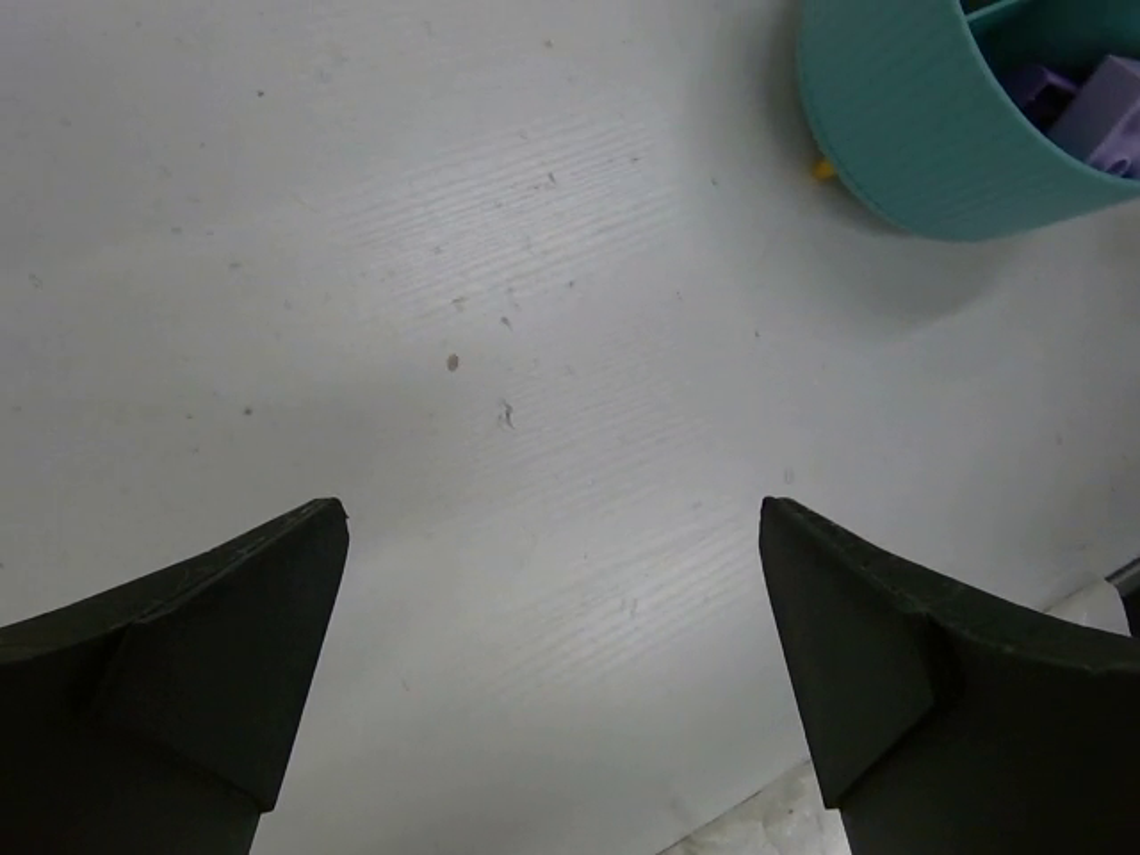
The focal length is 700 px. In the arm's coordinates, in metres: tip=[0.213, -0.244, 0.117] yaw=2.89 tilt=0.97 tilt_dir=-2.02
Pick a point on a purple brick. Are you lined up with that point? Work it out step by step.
Purple brick: at (1098, 129)
Spot straight below the gripper: (479, 498)
Error right in the picture ≈ 0.179 m
Error up in the picture ≈ 0.115 m
Picture right, in the arm's axes = (cos(yaw), sin(yaw)) = (cos(2.89), sin(2.89)) = (-0.969, 0.249)
Picture up, in the arm's axes = (-sin(yaw), cos(yaw)) = (-0.249, -0.969)
Move = error right × picture right + error up × picture up = 0.179 × (-0.969, 0.249) + 0.115 × (-0.249, -0.969) = (-0.202, -0.067) m
Goal = tip + move = (0.213, -0.244) + (-0.202, -0.067) = (0.011, -0.311) m
Length of the move = √((-0.202)² + (-0.067)²) = 0.213 m
Lined up (within 0.02 m)? 0.213 ≥ 0.02, so no
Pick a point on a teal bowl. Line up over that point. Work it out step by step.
Teal bowl: at (920, 132)
Spot straight below the gripper: (479, 498)
Error right in the picture ≈ 0.142 m
Error up in the picture ≈ 0.125 m
Picture right, in the arm's axes = (cos(yaw), sin(yaw)) = (cos(2.89), sin(2.89)) = (-0.969, 0.249)
Picture up, in the arm's axes = (-sin(yaw), cos(yaw)) = (-0.249, -0.969)
Move = error right × picture right + error up × picture up = 0.142 × (-0.969, 0.249) + 0.125 × (-0.249, -0.969) = (-0.169, -0.086) m
Goal = tip + move = (0.213, -0.244) + (-0.169, -0.086) = (0.044, -0.330) m
Length of the move = √((-0.169)² + (-0.086)²) = 0.190 m
Lined up to begin with (within 0.02 m)? 0.190 ≥ 0.02, so no
